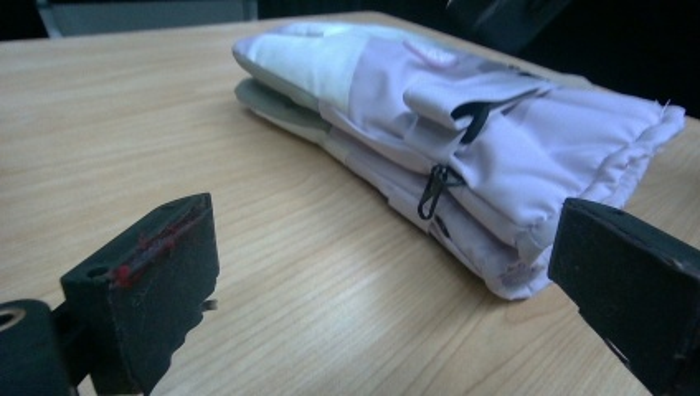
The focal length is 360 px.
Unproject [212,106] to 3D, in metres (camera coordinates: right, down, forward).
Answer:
(-0.109, -0.073, 0.281)

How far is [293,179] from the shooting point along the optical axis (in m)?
0.216

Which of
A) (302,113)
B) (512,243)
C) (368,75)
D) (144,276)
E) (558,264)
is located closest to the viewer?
(144,276)

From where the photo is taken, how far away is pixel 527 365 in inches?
5.33

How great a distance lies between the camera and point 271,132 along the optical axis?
25.8 cm

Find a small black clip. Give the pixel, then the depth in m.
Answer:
(430, 193), 0.168 m

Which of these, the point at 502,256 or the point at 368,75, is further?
the point at 368,75

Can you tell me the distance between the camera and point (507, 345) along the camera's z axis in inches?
5.58

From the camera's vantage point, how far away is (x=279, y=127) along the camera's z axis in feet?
0.868

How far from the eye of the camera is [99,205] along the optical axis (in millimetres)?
182

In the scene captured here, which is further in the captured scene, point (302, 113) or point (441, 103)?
point (302, 113)

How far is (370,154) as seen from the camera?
204 mm

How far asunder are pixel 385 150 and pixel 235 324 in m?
0.106

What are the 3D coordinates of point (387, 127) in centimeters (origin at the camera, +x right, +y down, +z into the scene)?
(1.9, -3.5, 18.0)

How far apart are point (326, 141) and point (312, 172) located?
23mm

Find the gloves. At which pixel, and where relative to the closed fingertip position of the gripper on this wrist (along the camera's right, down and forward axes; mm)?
(430, 124), offset (26, -41, 47)

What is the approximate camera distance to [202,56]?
36.7cm

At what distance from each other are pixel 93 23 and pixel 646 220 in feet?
3.377
